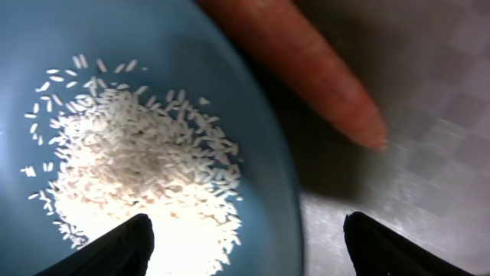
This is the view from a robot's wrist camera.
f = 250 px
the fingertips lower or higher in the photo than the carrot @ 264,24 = lower
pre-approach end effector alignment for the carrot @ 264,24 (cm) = 0.7 to the right and 7.0 up
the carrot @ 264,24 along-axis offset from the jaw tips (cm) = 2.1
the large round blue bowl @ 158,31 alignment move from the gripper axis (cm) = 3.8 to the left and 6.7 up
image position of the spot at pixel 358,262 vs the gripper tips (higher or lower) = lower
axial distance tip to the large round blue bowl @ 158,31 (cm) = 4.6
